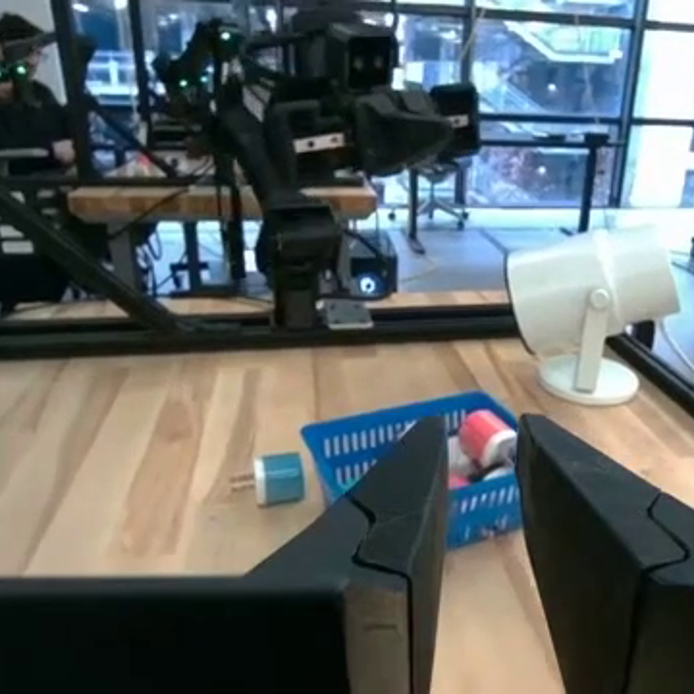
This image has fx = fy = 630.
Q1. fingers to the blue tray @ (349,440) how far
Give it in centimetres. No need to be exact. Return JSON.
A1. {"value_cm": 36}

